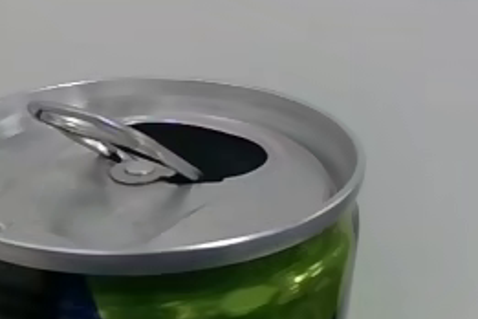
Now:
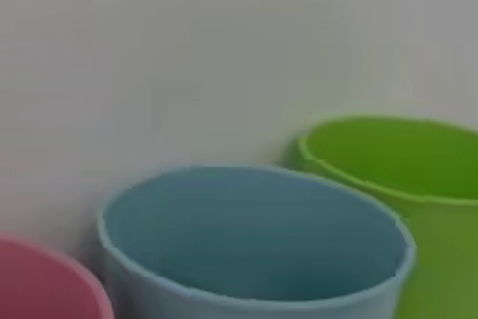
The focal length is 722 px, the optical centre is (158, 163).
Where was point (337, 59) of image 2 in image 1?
out of view
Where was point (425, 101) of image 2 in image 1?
out of view
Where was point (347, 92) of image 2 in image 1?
out of view
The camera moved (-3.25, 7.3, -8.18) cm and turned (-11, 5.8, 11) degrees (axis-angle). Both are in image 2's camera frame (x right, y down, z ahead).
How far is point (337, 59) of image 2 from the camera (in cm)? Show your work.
Match in image 1: out of view, so can't triangulate
Depth by eye ≈ 53.6 cm
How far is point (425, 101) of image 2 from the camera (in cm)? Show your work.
Match in image 1: out of view, so can't triangulate
Depth by eye ≈ 62.8 cm
